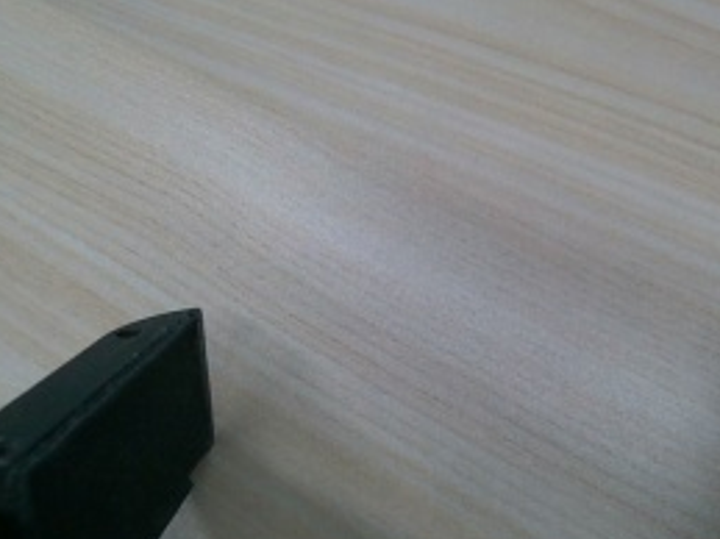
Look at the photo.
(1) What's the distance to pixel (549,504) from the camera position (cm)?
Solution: 8.8
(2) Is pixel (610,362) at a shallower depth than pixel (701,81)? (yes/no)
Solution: Yes
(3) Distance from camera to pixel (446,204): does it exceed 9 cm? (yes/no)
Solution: Yes
